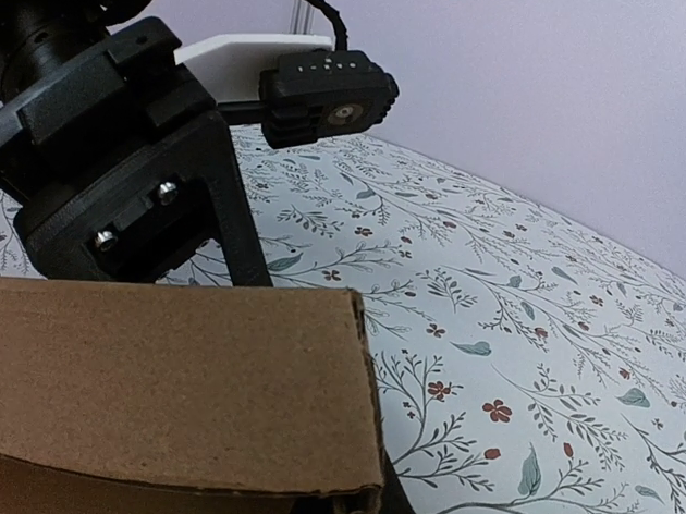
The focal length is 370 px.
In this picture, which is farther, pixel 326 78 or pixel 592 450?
pixel 592 450

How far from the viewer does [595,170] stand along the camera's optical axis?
0.448 m

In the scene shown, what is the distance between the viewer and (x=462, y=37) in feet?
1.658

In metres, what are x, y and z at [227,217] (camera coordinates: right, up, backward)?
(-0.031, 0.011, -0.096)

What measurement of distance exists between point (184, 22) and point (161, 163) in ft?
1.937

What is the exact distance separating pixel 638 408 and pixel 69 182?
318 millimetres

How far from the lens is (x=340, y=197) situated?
15.40 inches

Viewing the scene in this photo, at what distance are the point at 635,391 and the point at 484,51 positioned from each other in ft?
1.686

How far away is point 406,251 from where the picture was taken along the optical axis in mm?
315

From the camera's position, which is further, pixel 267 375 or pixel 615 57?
pixel 615 57

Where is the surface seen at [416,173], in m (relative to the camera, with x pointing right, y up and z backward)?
(0.105, 0.118, -0.513)

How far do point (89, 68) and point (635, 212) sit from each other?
60.6 centimetres

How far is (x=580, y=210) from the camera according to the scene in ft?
1.575

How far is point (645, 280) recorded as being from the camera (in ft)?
1.172

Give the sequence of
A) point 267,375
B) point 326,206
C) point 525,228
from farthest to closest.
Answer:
point 525,228
point 326,206
point 267,375

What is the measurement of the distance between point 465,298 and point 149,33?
25.6cm

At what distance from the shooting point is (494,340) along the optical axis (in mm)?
231

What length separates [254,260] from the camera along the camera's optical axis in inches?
3.99

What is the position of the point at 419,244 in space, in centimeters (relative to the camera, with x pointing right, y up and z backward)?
(6.9, 1.1, -32.9)

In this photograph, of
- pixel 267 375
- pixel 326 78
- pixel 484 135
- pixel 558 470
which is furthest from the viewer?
pixel 484 135

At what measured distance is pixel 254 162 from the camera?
44.5cm

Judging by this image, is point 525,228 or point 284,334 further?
point 525,228

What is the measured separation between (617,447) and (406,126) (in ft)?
1.908
